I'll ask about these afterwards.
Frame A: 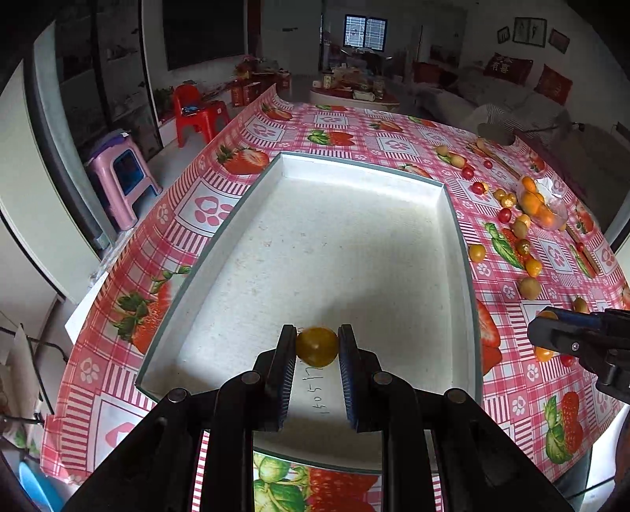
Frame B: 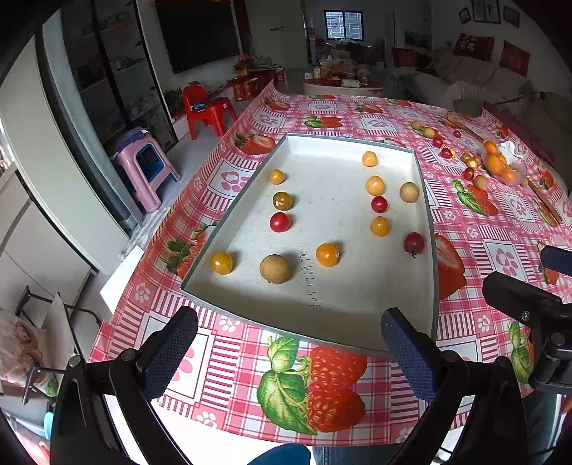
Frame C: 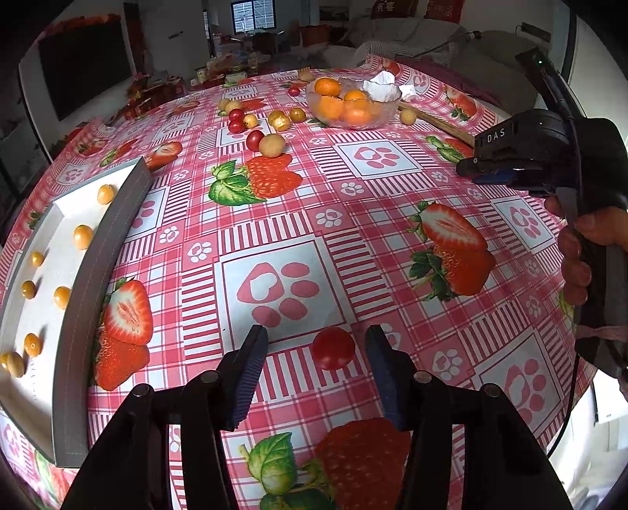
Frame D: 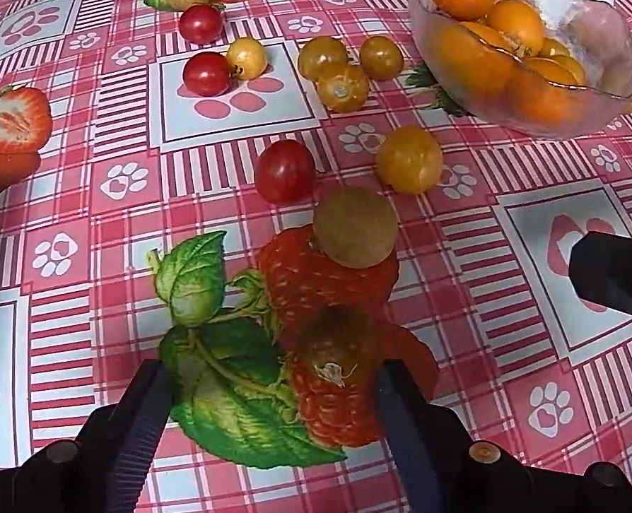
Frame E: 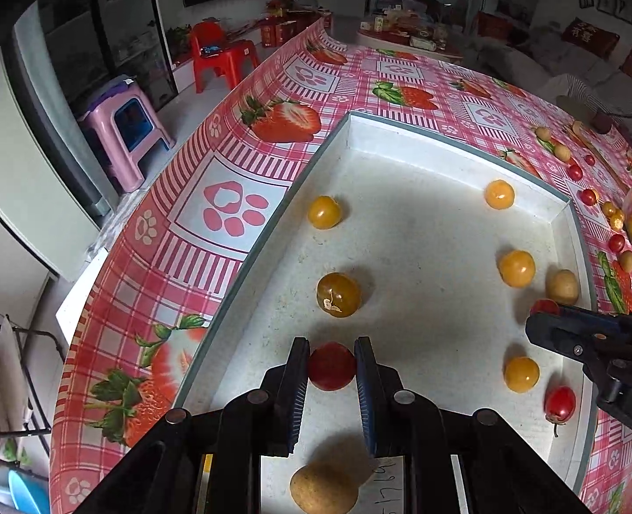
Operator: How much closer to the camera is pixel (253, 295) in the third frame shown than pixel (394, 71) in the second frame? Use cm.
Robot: 231.2 centimetres.
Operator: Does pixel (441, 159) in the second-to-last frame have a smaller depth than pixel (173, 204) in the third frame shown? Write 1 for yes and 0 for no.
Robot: 1
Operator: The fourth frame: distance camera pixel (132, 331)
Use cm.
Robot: 13.0 centimetres.
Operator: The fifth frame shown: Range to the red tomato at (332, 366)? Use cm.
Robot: 10.8 centimetres.
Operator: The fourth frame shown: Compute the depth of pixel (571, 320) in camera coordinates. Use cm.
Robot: 14.2 centimetres.
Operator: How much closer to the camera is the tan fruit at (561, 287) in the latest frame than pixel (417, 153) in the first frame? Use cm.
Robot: 26.6 centimetres.
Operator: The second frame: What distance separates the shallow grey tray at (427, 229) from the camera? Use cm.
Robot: 19.4 centimetres.
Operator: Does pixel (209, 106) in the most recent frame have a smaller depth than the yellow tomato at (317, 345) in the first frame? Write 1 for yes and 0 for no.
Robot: 0
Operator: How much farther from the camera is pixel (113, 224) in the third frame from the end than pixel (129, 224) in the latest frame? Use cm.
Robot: 3.8 centimetres.
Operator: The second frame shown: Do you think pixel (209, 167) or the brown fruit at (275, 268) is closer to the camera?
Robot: The brown fruit at (275, 268).
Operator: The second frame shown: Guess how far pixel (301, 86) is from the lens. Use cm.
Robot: 293.8 centimetres.
